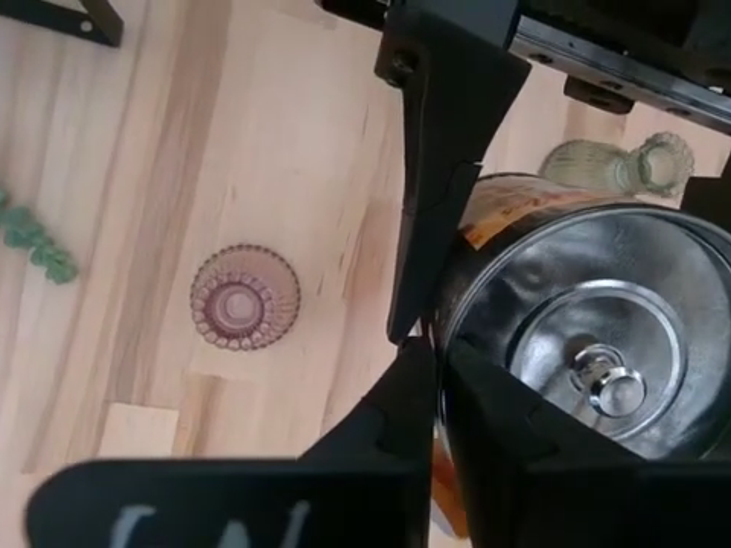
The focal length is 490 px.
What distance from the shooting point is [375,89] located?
0.342m

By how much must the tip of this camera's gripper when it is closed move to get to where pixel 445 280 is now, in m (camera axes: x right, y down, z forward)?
(0.002, -0.019, 0.007)

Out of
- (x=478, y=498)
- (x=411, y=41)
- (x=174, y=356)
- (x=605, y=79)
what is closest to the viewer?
(x=478, y=498)

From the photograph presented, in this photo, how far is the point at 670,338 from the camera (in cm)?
11.0

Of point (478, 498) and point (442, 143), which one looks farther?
point (442, 143)

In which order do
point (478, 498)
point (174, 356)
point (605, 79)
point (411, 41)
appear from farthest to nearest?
1. point (174, 356)
2. point (605, 79)
3. point (411, 41)
4. point (478, 498)

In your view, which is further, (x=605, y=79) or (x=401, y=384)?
(x=605, y=79)

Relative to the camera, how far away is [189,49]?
0.322m

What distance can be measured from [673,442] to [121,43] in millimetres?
355

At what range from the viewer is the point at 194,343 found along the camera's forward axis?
0.327 metres

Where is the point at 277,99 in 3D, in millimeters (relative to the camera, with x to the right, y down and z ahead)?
(-58, -116, 332)

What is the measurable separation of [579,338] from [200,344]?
272 mm

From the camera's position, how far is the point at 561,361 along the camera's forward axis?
10.8 cm

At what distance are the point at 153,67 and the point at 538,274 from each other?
303 mm

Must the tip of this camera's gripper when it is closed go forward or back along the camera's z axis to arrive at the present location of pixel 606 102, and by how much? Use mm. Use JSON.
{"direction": "forward", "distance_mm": 24}

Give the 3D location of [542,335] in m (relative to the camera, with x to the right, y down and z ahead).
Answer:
(0.039, 0.014, 0.107)

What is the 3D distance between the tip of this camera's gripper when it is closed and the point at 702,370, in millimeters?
65

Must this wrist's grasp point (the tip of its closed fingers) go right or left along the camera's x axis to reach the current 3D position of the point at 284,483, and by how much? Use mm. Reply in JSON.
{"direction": "left", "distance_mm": 23}

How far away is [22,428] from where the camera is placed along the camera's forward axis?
1.021 ft

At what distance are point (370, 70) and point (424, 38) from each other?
26.0 cm

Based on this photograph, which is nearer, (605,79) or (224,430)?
(605,79)

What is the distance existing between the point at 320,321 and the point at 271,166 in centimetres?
10.9

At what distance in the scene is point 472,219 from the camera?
12.0 cm

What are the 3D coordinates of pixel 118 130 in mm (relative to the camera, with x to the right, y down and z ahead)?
(-154, -90, 317)

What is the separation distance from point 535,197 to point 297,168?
245 mm

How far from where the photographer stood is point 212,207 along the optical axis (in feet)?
1.073

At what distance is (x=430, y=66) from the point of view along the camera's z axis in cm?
10.1
